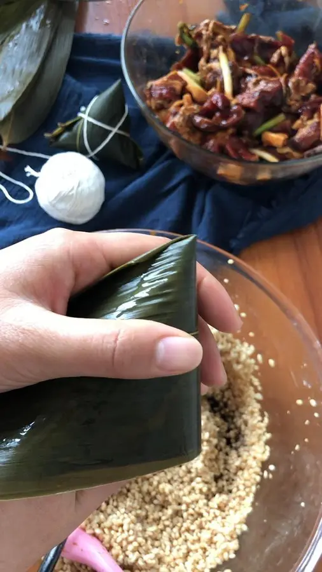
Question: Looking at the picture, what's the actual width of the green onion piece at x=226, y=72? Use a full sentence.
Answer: From the image, the width of the green onion piece at x=226, y=72 is estimated at 0.7 centimetres.

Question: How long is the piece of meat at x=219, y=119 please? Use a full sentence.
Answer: Based on the photo, the length of the piece of meat at x=219, y=119 is estimated at 4.0 centimetres.

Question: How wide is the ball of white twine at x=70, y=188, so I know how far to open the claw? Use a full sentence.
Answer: To grasp the ball of white twine at x=70, y=188, the gripper must open about 5.9 centimetres.

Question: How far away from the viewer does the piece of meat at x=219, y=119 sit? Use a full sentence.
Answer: The piece of meat at x=219, y=119 sits 62.9 centimetres from the camera.

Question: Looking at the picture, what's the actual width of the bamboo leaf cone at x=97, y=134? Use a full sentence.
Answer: For the bamboo leaf cone at x=97, y=134, the width is 7.2 centimetres.

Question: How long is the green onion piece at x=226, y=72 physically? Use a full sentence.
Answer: Based on the photo, the length of the green onion piece at x=226, y=72 is estimated at 4.3 centimetres.

